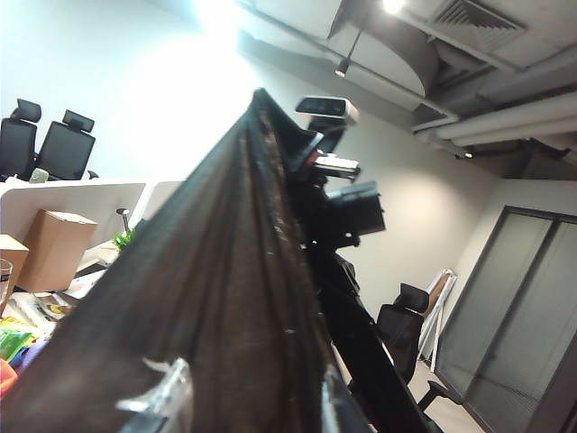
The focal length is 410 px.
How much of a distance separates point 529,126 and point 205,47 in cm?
354.8

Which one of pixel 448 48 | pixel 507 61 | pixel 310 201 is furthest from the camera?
pixel 448 48

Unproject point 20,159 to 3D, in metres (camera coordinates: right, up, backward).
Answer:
(-2.167, 0.459, -3.227)

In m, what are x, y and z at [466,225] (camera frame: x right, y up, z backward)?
(2.191, -0.095, -5.280)

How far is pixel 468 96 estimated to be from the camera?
4.16 metres

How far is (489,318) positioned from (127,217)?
4009 mm

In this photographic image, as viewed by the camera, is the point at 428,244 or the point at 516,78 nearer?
the point at 516,78

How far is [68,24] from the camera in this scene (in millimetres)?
4576

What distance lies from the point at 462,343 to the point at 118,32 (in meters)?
5.32

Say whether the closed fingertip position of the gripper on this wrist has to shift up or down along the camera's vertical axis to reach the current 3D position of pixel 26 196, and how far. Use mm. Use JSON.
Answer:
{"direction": "up", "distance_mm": 98}

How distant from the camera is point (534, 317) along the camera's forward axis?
4.02m

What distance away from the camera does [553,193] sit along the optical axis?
173.65 inches

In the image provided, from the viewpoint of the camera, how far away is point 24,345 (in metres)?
0.89

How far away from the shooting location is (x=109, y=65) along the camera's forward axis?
4.65 m

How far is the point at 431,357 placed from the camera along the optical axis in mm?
4934

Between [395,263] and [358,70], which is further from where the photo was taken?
[395,263]

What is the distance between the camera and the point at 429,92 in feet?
15.24

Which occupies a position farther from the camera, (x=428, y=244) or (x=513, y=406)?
(x=428, y=244)

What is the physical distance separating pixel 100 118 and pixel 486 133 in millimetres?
4121

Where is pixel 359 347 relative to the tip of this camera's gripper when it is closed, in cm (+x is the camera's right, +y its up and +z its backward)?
(7.9, -10.5, -35.7)

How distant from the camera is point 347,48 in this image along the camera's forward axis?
4.27 meters

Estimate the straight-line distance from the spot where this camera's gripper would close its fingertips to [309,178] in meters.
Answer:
0.33

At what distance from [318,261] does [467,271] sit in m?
5.10

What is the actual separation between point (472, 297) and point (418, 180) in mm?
1555

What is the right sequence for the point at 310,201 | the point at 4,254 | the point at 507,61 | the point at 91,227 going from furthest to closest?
the point at 507,61, the point at 91,227, the point at 4,254, the point at 310,201

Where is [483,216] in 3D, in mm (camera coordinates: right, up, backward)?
(2412, 21, -5287)

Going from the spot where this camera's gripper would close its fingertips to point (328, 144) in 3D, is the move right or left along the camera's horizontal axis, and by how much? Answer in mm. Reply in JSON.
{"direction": "right", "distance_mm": 45}
